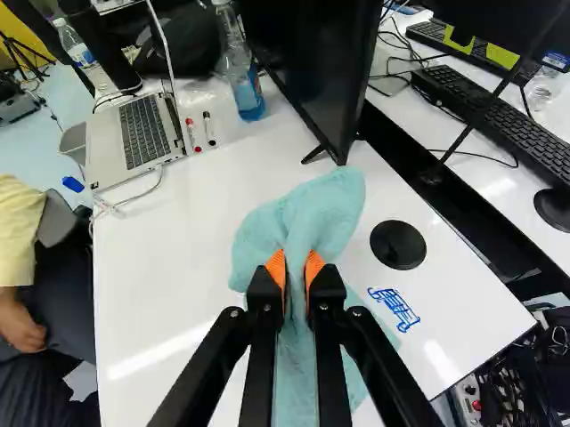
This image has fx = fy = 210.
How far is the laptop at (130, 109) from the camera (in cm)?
56.6
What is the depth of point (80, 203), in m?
1.45
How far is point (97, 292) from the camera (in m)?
0.35
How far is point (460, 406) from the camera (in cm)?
72.9
